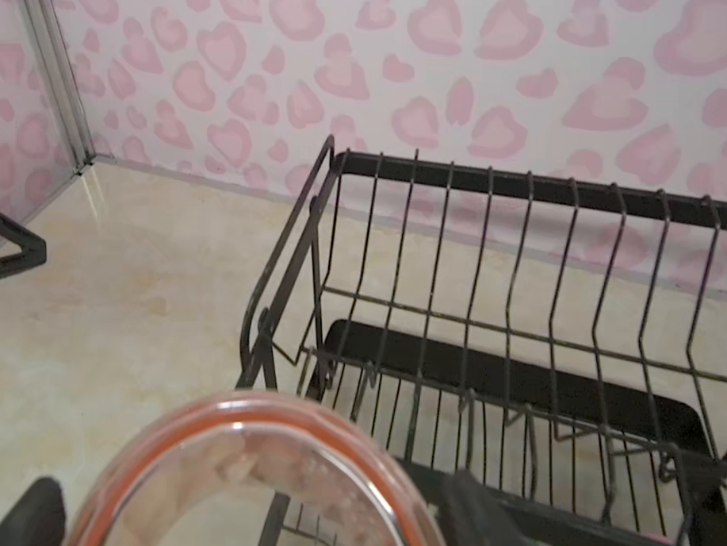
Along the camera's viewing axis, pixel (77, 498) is 444 millimeters out.
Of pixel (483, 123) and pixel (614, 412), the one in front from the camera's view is pixel (614, 412).
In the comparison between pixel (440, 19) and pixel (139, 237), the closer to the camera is pixel (440, 19).
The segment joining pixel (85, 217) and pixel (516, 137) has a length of 572 millimeters.
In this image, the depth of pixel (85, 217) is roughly 698 millimeters.
